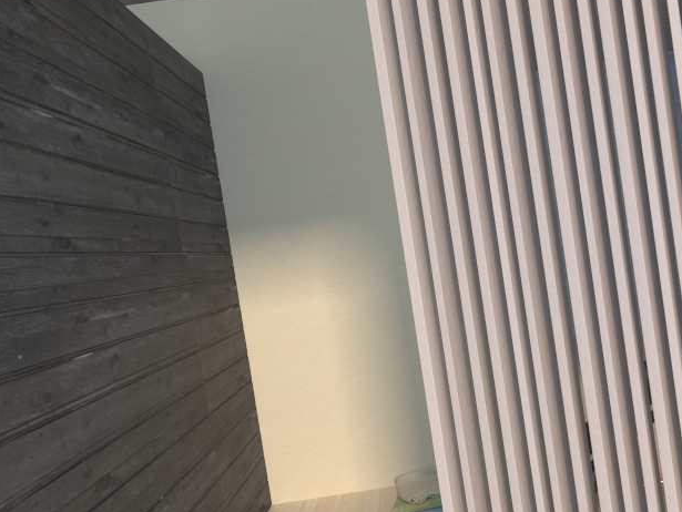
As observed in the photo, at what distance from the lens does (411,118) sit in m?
1.29

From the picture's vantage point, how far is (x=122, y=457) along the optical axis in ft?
8.94

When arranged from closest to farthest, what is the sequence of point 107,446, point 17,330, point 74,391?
1. point 17,330
2. point 74,391
3. point 107,446

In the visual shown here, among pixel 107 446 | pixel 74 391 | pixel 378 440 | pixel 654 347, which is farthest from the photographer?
pixel 378 440

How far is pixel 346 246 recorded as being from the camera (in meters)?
4.84

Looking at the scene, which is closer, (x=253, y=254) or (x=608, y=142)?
(x=608, y=142)

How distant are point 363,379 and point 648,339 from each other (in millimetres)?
3615

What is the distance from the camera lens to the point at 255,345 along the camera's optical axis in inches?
192

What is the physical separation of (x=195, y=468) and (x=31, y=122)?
150 centimetres

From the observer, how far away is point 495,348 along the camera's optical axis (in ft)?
4.21

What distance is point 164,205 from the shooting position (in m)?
3.68

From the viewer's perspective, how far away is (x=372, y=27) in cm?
130

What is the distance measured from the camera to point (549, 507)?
1297mm

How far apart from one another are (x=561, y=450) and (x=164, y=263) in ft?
7.97

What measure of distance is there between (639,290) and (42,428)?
1.45m

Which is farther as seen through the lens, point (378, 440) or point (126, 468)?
point (378, 440)

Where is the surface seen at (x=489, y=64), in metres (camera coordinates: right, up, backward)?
(0.20, 0.26, -1.32)

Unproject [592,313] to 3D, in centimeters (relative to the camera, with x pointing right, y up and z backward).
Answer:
(34, -8, -130)

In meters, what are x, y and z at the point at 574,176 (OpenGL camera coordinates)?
(0.31, 0.11, -1.31)

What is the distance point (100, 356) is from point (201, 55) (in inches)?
99.3

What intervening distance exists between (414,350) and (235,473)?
114 centimetres

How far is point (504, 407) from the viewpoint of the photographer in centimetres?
128

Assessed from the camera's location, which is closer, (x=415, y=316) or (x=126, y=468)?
(x=415, y=316)
